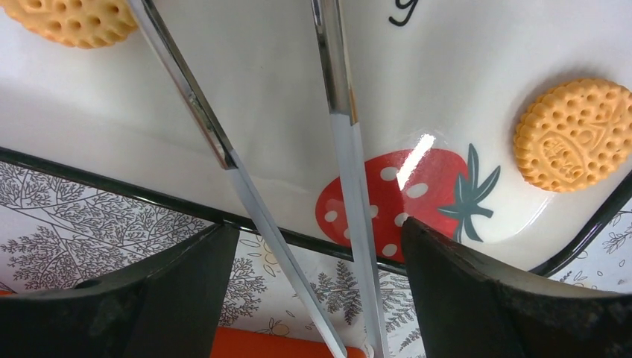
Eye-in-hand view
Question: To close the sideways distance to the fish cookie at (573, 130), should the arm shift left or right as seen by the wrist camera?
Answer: Right.

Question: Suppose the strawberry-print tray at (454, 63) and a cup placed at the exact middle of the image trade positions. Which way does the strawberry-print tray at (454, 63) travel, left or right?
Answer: Left.

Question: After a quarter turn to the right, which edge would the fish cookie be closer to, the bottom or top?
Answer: Bottom.

